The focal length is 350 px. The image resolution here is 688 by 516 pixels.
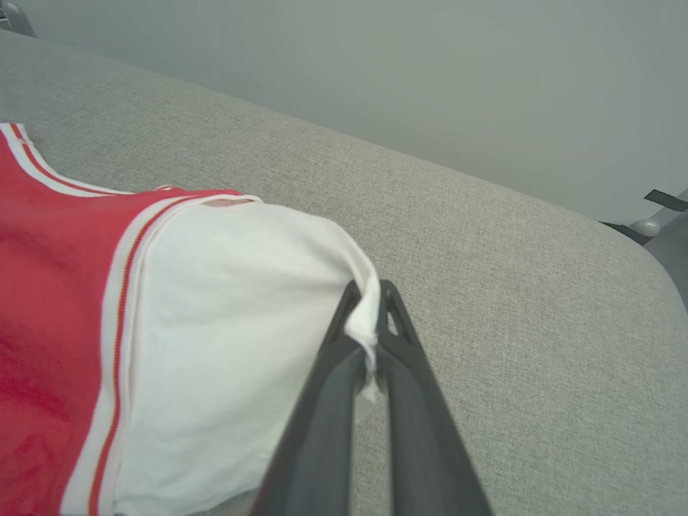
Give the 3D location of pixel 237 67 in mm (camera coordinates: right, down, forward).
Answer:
(-173, -310, 570)

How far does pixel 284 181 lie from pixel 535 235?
0.741 ft

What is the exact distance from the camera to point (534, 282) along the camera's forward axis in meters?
0.27

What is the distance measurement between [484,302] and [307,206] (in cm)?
15.2

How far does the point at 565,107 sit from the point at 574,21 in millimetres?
105

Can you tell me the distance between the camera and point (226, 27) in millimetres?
521

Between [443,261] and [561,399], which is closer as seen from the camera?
[561,399]

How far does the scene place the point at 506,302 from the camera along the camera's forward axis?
0.837ft

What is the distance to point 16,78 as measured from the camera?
0.31 m

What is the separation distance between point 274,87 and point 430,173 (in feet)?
1.19

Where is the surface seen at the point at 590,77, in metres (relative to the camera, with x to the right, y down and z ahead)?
(0.302, -0.222, 0.409)

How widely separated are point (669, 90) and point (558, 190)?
7.39 inches

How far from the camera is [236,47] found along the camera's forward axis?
0.54 metres

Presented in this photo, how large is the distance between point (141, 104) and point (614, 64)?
51.5 cm

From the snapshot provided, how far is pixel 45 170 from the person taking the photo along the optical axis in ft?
0.82

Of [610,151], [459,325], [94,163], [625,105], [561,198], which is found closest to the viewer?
[459,325]

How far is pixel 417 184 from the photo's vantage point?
0.32 m

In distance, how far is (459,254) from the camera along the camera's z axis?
275mm

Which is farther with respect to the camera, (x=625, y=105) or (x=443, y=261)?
(x=625, y=105)

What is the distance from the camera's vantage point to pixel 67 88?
1.041 ft

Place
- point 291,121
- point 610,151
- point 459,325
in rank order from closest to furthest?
point 459,325 < point 291,121 < point 610,151

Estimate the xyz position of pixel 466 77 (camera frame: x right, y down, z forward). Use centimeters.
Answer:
(16.6, -24.3, 46.1)

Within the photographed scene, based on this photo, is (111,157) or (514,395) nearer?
(514,395)
